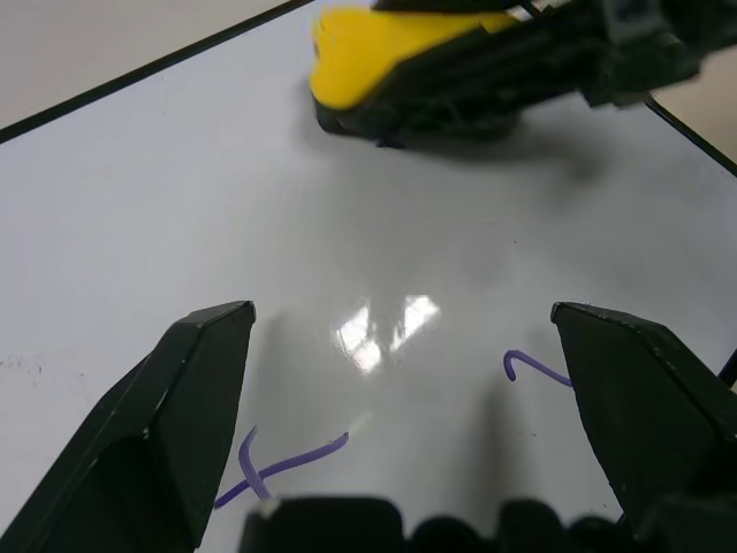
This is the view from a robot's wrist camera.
- Where along the depth axis is the spot at (623, 45), counting from the camera? Measure in cm.
= 10.9
- distance from camera to the spot at (583, 78)? Measure in cm.
= 12.2
- Tell me the distance from the viewpoint to the spot at (66, 103). Measure in cm.
= 15.2
